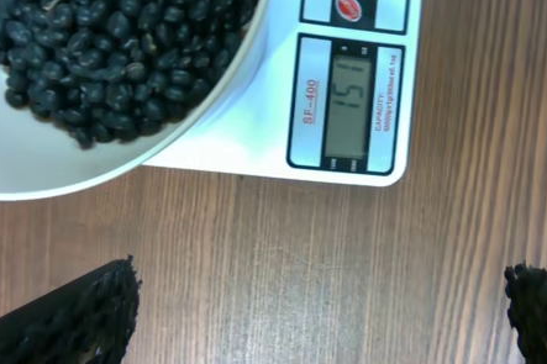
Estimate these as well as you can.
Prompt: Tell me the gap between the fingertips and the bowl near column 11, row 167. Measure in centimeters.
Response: 12.9cm.

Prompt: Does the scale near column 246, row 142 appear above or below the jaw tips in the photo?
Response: Above.

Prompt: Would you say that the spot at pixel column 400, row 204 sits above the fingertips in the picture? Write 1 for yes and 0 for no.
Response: 1.

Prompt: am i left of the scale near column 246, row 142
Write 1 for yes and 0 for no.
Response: 0

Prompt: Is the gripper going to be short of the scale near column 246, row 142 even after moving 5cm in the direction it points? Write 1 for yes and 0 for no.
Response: 1

